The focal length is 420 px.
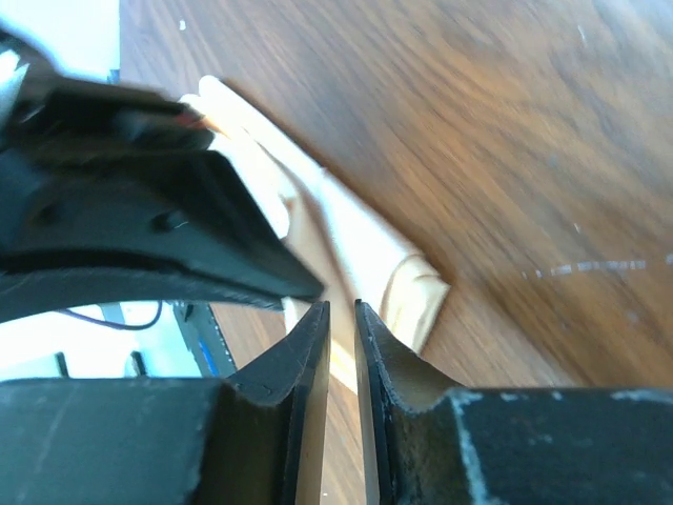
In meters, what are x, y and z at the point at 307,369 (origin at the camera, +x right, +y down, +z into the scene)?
(-0.008, 0.023, 0.086)

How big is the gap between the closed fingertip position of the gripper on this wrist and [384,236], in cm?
4.8

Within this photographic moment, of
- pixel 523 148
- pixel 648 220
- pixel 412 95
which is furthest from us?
pixel 412 95

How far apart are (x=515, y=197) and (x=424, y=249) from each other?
0.048 m

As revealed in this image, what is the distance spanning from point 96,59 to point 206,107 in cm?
39.2

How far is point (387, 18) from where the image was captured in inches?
6.60

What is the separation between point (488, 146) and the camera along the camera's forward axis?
0.143 metres

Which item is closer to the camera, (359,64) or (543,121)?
(543,121)

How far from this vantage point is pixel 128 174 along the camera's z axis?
12.9 centimetres

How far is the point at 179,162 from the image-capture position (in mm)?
153

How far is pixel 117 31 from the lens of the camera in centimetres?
53.3

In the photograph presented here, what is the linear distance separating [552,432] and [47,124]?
140 millimetres

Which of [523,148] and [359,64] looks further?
[359,64]

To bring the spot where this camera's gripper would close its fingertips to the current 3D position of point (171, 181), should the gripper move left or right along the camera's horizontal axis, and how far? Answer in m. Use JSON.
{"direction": "left", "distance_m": 0.063}

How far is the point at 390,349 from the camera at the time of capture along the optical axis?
0.319 feet

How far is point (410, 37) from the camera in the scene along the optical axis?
0.160 meters

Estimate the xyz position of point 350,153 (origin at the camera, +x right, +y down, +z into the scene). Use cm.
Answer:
(0.3, -5.2, 20.4)

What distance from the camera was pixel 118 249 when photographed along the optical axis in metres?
0.130

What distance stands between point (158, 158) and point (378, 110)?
9.4 cm

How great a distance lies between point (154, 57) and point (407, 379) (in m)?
0.470

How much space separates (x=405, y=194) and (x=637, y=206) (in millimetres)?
88

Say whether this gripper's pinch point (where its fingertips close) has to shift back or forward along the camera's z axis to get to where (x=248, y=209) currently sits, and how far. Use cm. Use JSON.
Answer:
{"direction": "forward", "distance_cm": 3.2}

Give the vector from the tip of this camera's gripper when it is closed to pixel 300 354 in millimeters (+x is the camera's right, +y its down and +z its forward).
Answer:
(-9, 4, -55)

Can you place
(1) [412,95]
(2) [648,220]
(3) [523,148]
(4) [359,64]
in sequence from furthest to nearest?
(4) [359,64] > (1) [412,95] > (3) [523,148] > (2) [648,220]

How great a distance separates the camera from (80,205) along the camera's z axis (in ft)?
0.351

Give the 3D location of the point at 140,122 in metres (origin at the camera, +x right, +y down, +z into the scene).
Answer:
(-0.068, -0.045, 0.136)

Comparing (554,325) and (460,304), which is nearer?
(554,325)
